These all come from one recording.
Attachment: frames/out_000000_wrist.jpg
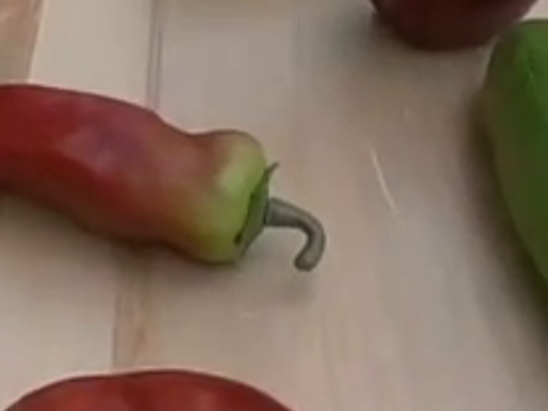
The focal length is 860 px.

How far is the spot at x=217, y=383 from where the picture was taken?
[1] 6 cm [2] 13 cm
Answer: [2]
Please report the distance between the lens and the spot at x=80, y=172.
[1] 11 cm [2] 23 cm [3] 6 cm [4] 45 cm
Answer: [2]
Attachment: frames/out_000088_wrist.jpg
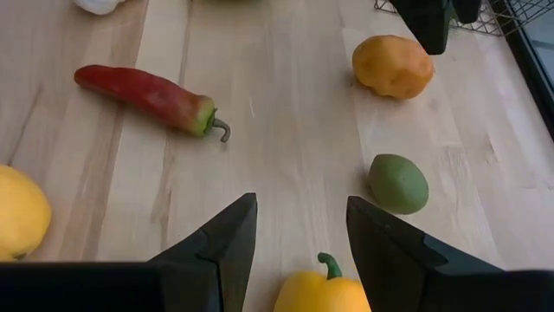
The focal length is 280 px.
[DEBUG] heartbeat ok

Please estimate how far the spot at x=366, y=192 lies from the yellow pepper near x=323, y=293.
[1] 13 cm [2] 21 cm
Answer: [1]
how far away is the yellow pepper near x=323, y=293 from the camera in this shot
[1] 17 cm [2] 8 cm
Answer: [1]
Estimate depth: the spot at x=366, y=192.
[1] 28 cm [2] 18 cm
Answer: [1]
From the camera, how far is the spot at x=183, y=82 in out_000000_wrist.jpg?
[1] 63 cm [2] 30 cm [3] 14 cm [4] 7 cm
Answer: [2]
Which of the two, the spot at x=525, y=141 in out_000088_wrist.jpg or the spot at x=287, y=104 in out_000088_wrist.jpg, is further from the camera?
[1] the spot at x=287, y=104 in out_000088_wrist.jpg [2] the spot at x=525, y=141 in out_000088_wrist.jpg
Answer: [2]
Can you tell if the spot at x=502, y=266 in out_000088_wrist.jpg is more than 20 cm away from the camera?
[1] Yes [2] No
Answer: [1]
